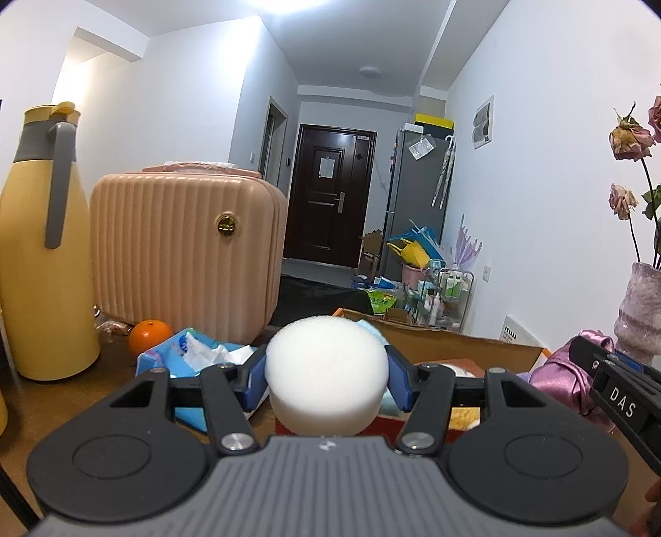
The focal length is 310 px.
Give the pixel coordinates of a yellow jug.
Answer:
(37, 248)

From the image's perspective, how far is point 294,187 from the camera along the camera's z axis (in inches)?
182.76

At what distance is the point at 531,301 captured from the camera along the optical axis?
1.15 m

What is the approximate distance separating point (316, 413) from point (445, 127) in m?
3.25

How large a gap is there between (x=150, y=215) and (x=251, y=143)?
112.91 inches

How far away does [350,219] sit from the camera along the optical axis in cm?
464.8

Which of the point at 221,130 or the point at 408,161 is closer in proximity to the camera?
the point at 221,130

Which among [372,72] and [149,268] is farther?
[372,72]

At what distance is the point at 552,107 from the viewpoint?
0.97 m

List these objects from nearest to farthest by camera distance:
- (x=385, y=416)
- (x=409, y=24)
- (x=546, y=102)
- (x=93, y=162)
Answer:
(x=385, y=416) < (x=546, y=102) < (x=409, y=24) < (x=93, y=162)

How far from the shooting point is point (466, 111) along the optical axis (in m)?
2.29

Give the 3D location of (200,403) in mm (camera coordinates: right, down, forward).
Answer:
(-44, 44, 93)

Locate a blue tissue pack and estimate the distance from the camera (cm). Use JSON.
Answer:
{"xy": [194, 355], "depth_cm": 28.8}

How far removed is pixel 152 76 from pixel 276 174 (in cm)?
209.7

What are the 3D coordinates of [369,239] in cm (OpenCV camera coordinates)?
(56.1, -50.1, 419.3)

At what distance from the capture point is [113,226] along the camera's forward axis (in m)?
0.37

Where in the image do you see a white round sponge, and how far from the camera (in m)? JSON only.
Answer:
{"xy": [326, 368], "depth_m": 0.118}

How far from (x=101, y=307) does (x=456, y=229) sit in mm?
2524

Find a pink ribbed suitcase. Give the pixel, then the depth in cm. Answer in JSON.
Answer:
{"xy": [182, 248], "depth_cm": 36.9}

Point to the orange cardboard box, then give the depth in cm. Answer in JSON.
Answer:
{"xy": [475, 347], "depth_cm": 41.2}

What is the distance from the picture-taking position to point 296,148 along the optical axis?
14.776ft

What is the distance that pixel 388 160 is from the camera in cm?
435.7

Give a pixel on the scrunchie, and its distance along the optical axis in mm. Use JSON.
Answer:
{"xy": [562, 376], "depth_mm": 157}
